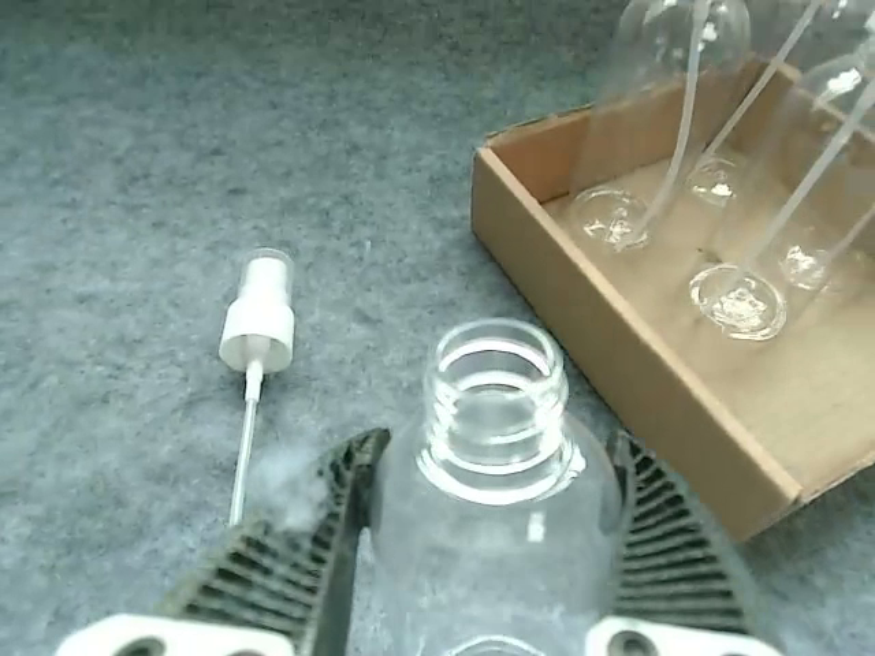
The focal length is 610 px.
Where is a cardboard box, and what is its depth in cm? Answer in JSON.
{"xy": [763, 424], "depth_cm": 20.9}
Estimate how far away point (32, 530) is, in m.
0.174
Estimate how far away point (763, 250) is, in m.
0.257
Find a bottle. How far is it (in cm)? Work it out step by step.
Location: (496, 509)
Edge pixels: (376, 487), (618, 487)
Size in the image = 618 - 376 = 242 px
Actual size ≈ 4.2 cm
Depth = focal length · actual size / size in the image = 610 · 4.2 / 242 = 10.6 cm
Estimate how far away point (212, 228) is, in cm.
24.5
